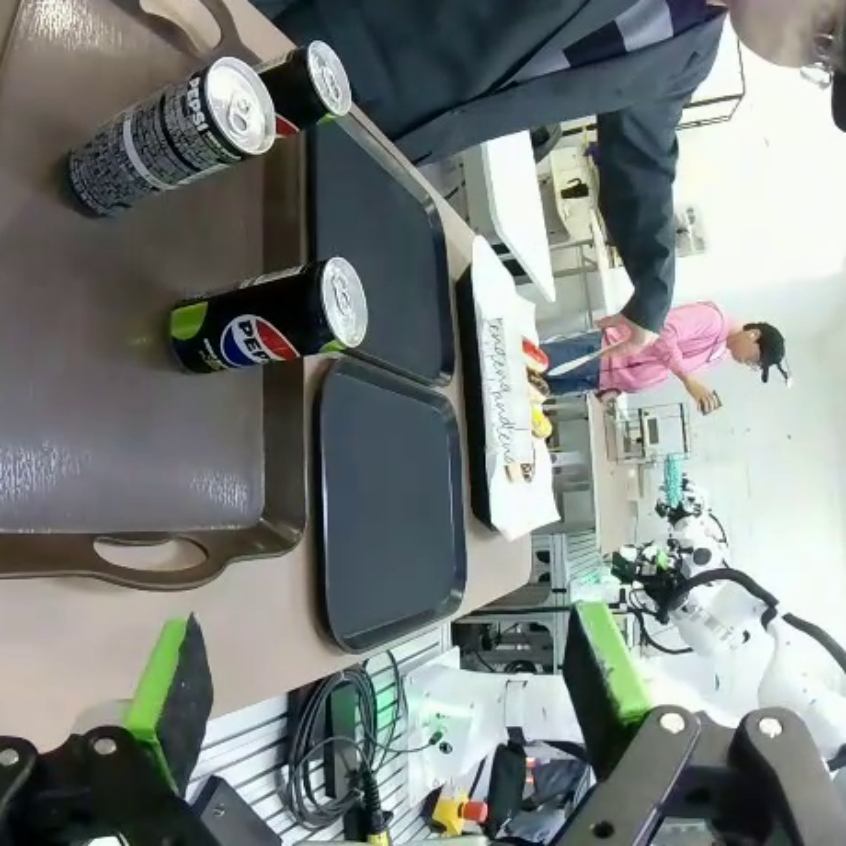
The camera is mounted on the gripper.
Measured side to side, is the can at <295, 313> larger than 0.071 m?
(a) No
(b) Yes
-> a
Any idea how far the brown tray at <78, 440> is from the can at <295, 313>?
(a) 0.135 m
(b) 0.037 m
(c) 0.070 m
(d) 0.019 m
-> a
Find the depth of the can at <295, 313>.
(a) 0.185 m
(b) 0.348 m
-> b
